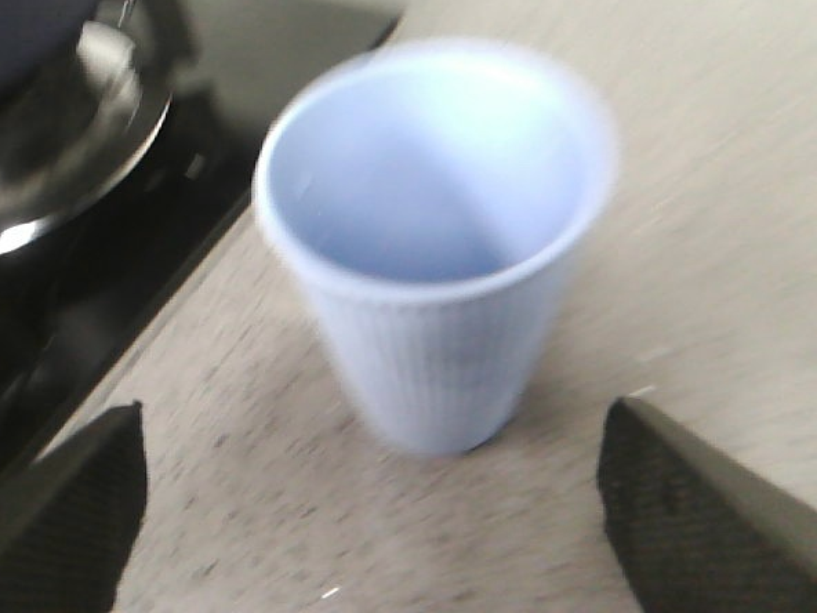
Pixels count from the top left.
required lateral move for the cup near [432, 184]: right
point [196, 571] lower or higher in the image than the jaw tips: lower
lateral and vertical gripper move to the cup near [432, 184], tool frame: right 2 centimetres; up 2 centimetres
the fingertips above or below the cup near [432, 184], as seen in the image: below
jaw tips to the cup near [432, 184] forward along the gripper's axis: 11 centimetres
